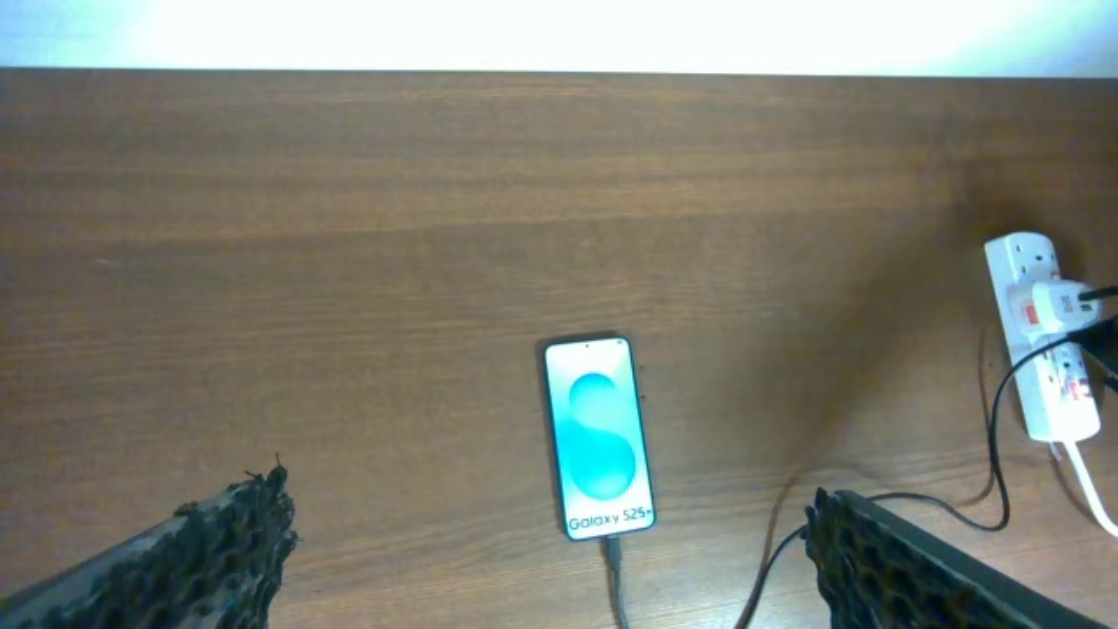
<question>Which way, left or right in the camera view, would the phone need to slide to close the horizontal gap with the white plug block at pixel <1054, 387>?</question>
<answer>right</answer>
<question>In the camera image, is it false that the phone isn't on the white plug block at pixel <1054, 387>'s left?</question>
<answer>yes</answer>
